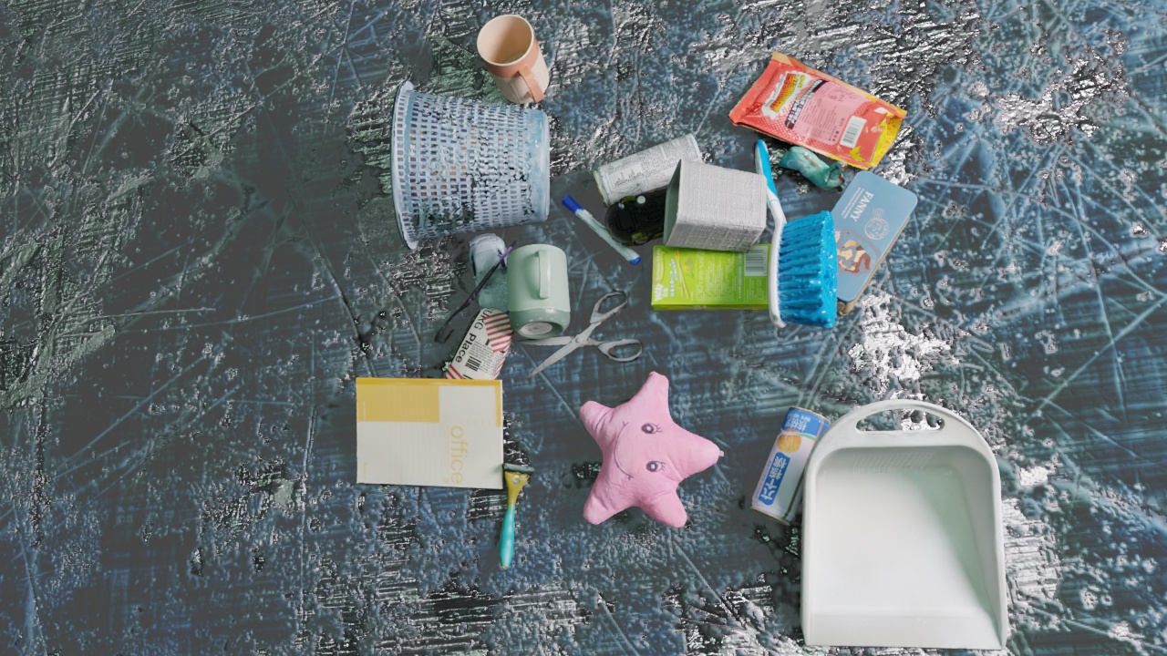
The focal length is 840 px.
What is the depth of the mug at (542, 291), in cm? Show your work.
Endpoints: (539, 243), (539, 338)
True span ≈ 12.5 cm
Apparent span = 338 − 243 = 95 px
Depth = focal length × true span ÷ apparent span = 840 × 12.5 ÷ 95 = 110.5 cm
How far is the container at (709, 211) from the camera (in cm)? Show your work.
Endpoints: (665, 205), (767, 205)
True span ≈ 12.9 cm
Apparent span = 767 − 665 = 102 px
Depth = focal length × true span ÷ apparent span = 840 × 12.9 ÷ 102 = 106.2 cm
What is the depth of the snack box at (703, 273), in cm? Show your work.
Endpoints: (651, 277), (767, 276)
True span ≈ 15.3 cm
Apparent span = √((767 − 651)² + (277 − 276)²) = 116 px
Depth = focal length × true span ÷ apparent span = 840 × 15.3 ÷ 116 = 110.8 cm
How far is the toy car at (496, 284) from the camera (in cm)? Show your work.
Endpoints: (487, 233), (489, 308)
True span ≈ 10.5 cm
Apparent span = √((489 − 487)² + (308 − 233)²) = 75 px
Depth = focal length × true span ÷ apparent span = 840 × 10.5 ÷ 75 = 117.6 cm
